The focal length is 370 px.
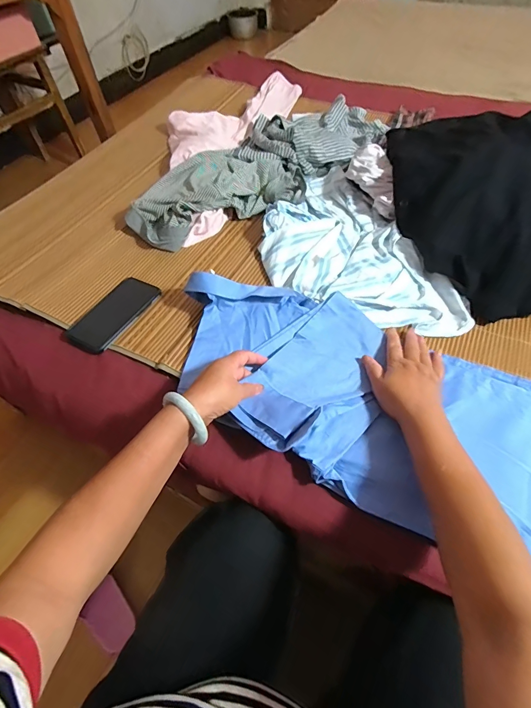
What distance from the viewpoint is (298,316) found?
0.60 m

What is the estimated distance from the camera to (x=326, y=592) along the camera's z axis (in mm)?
494

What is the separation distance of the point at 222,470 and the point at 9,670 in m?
0.28

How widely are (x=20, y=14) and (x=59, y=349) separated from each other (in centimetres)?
123.9

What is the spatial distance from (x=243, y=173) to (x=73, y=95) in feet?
5.06

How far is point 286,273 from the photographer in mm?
659

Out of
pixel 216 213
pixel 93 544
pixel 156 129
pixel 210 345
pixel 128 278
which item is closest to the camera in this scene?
pixel 93 544

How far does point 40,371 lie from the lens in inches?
24.19

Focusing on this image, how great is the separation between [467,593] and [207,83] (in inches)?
50.92

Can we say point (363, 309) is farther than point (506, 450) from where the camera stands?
Yes

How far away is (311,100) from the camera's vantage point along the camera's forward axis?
3.557ft

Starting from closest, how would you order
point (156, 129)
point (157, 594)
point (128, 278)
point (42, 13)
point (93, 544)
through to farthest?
point (93, 544), point (157, 594), point (128, 278), point (156, 129), point (42, 13)

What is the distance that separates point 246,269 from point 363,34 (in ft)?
4.62

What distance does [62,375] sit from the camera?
23.40 inches

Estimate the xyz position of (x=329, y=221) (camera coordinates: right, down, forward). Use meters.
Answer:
(0.123, -0.256, 0.705)

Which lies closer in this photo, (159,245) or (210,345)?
(210,345)

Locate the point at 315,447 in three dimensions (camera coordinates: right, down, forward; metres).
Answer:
(0.065, 0.121, 0.471)

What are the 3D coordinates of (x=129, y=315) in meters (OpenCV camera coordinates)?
(-0.230, -0.065, 0.616)

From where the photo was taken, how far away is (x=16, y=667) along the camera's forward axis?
258 mm

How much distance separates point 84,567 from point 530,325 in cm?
71.0

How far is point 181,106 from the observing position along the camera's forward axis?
103.7cm

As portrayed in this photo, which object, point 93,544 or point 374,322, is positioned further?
point 374,322

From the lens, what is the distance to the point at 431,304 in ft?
2.00
